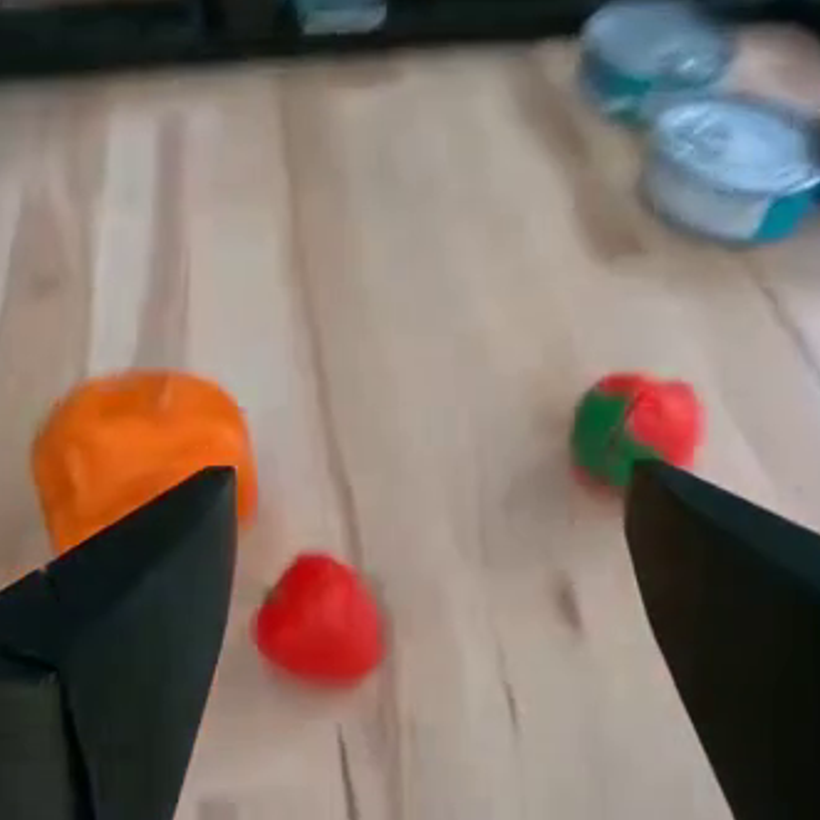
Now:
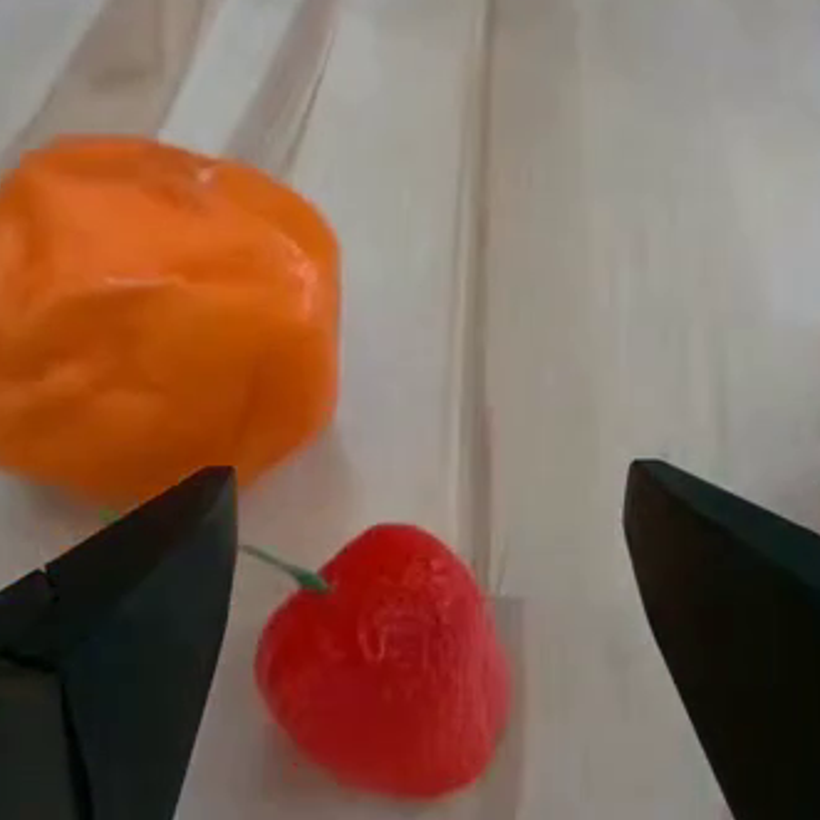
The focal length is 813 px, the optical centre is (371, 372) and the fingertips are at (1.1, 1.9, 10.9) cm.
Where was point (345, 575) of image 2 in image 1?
[288, 586]
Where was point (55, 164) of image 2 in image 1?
[88, 412]
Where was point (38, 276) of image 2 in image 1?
[100, 480]
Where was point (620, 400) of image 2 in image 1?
[417, 444]
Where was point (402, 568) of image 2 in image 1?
[316, 575]
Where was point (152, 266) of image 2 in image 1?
[156, 459]
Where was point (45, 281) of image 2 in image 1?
[105, 482]
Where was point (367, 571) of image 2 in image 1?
[298, 582]
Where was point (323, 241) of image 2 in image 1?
[234, 412]
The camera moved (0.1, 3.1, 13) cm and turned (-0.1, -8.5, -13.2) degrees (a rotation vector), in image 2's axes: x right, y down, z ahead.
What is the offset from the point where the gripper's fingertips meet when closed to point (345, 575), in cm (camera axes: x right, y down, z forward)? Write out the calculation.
In image 1: (288, 586)
Lens distortion: small, but the shift is too small to rely on once the turn is undone
Depth by eye ~ 12.7 cm
Right of the camera = (x - centre x) * depth / focal length = (345 - 371) * 12.7 / 813 = -0.4 cm
Down from the camera = (y - centre y) * depth / focal length = (575 - 372) * 12.7 / 813 = 3.2 cm
From the fingertips = (right, down, depth) - fingertips = (-0.4, 3.2, 12.7) - (1.1, 1.9, 10.9) = (-1.5, 1.3, 1.8) cm
Between the fingers? no
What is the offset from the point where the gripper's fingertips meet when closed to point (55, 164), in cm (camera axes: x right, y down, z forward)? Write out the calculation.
In image 1: (88, 412)
Lens distortion: small
With the camera's turn undone = (88, 412) rotated by (0.1, 8.5, 13.2) degrees = (215, 359)
Shift in y = 359 - 164 = 195 px
Pixels from centre = 359 - 372 = -13 px
Depth = (focal length * move down - pixels from centre * move ahead) / shift = (813 * 3.1 - (-13) * 13) / 195 = (2520.3 - (-169)) / 195 = 2689.3 / 195 = 13.8 cm
Right of the camera = (x - centre x) * depth / focal length = (55 - 371) * 13.8 / 813 = -5.4 cm
Down from the camera = (y - centre y) * depth / focal length = (164 - 372) * 13.8 / 813 = -3.5 cm
From the fingertips = (right, down, depth) - fingertips = (-5.4, -3.5, 13.8) - (1.1, 1.9, 10.9) = (-6.5, -5.4, 2.9) cm
Between the fingers? no
